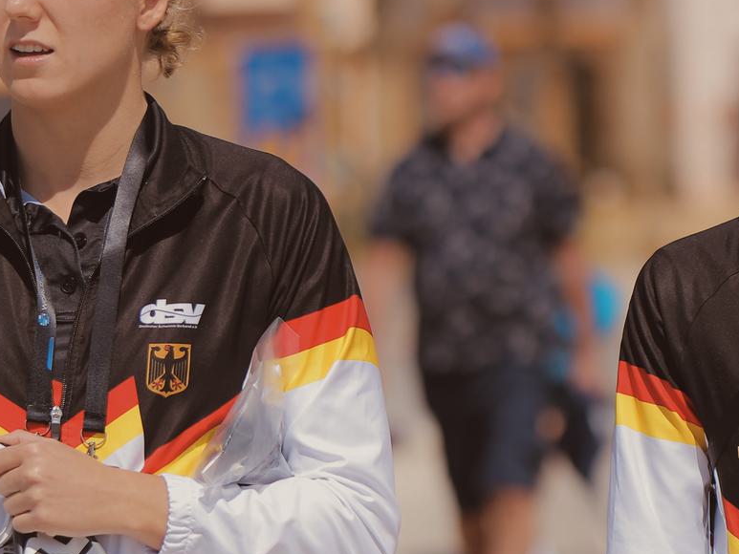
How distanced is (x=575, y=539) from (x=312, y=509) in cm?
850

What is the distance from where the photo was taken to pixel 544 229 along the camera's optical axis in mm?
7976

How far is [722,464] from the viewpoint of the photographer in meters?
2.75

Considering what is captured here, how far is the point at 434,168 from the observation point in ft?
26.4

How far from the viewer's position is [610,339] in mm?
13198

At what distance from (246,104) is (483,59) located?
40.0ft

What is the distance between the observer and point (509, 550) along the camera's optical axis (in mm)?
7832

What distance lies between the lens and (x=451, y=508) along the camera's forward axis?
12370mm

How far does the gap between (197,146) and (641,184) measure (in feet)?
105

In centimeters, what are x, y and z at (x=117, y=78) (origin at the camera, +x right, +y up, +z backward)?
(-30, 23, -275)

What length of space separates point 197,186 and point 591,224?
27.1 metres

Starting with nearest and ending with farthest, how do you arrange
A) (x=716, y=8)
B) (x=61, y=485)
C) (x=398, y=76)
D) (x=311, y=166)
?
(x=61, y=485) → (x=311, y=166) → (x=398, y=76) → (x=716, y=8)

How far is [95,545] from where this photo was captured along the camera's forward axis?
103 inches

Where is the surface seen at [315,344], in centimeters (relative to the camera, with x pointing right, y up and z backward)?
(-6, -8, -275)

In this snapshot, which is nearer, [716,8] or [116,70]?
[116,70]

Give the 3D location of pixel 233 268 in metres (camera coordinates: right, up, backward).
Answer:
(-0.16, 0.01, -2.72)

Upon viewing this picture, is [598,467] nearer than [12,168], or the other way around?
[12,168]

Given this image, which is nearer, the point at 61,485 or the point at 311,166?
the point at 61,485

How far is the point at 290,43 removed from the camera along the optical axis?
19.9 m

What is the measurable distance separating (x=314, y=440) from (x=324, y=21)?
753 inches

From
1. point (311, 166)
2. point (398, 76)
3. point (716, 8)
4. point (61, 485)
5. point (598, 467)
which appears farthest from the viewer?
point (716, 8)

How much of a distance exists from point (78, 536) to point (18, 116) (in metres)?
0.52

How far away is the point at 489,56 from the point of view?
312 inches
